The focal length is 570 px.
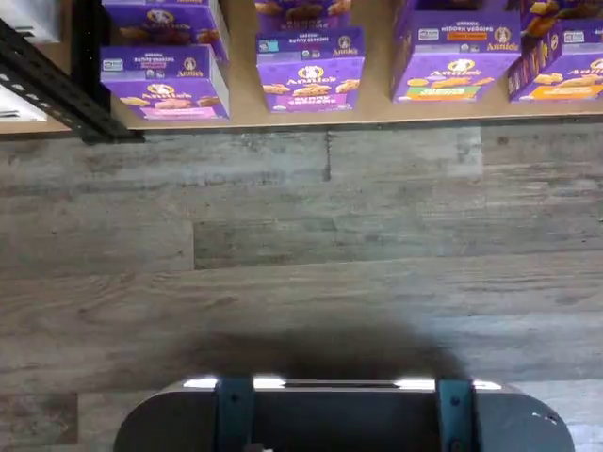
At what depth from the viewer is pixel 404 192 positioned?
97.7cm

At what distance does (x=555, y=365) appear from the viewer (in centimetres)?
94.2

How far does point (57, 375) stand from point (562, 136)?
94.7 centimetres

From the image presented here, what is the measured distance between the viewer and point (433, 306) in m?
0.955

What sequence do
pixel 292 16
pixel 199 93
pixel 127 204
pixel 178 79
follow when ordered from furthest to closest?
pixel 127 204 > pixel 292 16 > pixel 199 93 > pixel 178 79

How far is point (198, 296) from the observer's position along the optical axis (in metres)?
0.965

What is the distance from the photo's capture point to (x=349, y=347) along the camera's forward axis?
0.950 meters

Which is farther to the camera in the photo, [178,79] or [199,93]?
[199,93]

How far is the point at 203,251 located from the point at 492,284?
493 mm

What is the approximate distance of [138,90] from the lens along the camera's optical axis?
760mm

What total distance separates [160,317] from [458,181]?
1.832ft

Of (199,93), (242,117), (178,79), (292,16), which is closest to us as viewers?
(178,79)

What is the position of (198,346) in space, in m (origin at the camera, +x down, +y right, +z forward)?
(0.184, -0.187, 0.955)

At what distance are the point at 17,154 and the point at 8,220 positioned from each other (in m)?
0.116

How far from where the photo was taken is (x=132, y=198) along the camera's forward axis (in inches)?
38.75

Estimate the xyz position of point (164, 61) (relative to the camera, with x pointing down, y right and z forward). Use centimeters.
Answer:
(-22.1, -18.4, 72.3)

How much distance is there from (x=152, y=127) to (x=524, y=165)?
2.062 feet

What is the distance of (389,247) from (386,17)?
380mm

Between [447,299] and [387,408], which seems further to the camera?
[447,299]

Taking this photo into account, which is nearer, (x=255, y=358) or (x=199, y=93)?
(x=199, y=93)

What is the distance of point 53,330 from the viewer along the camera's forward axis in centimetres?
96.2

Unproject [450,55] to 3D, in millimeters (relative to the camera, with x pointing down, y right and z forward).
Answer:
(-231, 180, 728)

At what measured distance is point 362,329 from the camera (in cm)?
95.3
